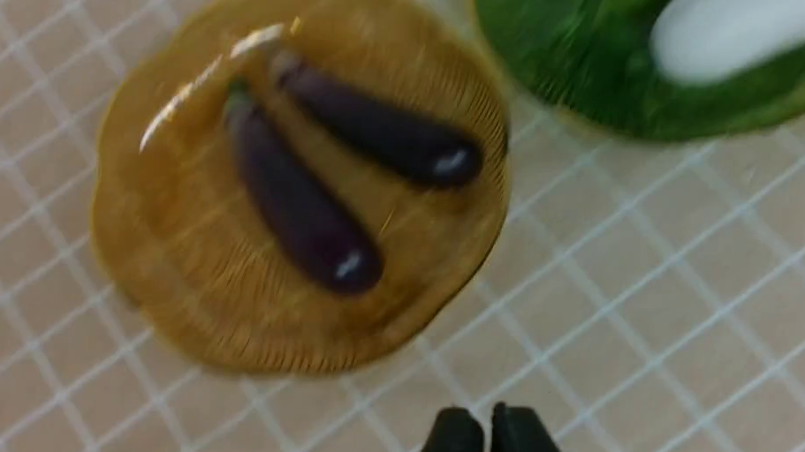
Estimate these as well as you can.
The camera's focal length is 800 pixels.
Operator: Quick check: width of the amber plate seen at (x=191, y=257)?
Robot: about 23.5 cm
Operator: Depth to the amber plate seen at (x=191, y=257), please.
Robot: about 48.3 cm
